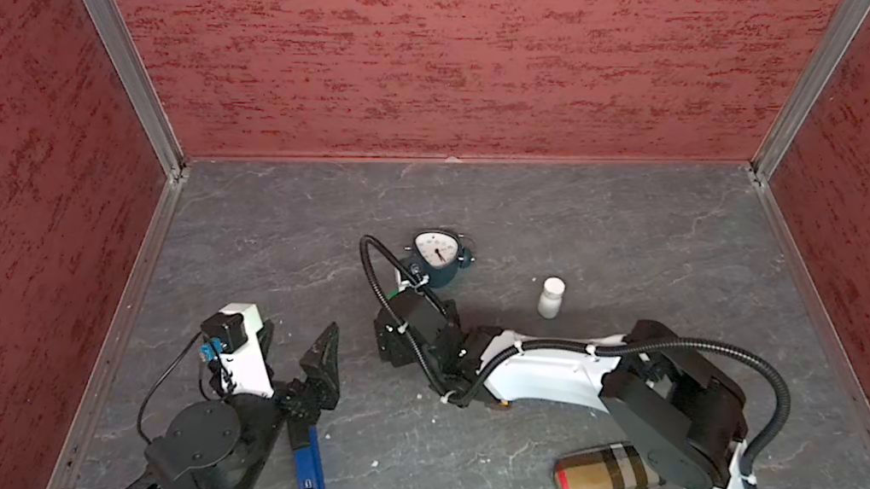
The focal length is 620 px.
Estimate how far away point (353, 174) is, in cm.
122.5
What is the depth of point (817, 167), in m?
1.110
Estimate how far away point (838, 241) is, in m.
1.046
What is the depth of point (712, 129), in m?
1.204
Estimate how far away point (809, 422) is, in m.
0.912
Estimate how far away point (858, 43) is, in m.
1.002
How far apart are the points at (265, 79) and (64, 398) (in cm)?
61.1
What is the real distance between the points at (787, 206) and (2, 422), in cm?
134.3
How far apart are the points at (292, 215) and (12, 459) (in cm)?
55.3
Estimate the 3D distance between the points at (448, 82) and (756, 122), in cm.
60.6
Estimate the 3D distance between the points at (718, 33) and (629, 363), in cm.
71.5
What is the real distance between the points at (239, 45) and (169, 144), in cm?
28.8
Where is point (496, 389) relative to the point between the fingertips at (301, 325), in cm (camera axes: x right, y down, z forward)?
21.8, 6.7, -2.1
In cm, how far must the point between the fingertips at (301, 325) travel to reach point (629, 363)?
35.6
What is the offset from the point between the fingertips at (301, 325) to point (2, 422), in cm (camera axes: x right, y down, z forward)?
-40.9, 14.2, 10.0
